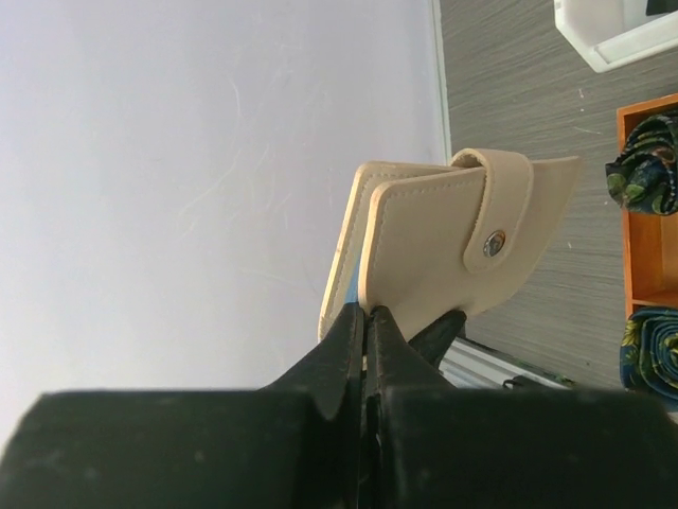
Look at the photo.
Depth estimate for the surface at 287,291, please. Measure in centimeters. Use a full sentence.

The surface at 287,291 appears at a camera distance of 72 centimeters.

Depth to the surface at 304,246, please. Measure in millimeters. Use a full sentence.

From where the picture was taken, the surface at 304,246 is about 727 millimeters away.

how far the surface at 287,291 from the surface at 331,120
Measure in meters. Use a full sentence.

The vector from the surface at 287,291 to the surface at 331,120 has a length of 0.28 meters.

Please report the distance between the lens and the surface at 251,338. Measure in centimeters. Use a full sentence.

The camera is separated from the surface at 251,338 by 71 centimeters.

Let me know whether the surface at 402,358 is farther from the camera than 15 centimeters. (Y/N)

N

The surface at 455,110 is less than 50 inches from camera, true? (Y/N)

Y

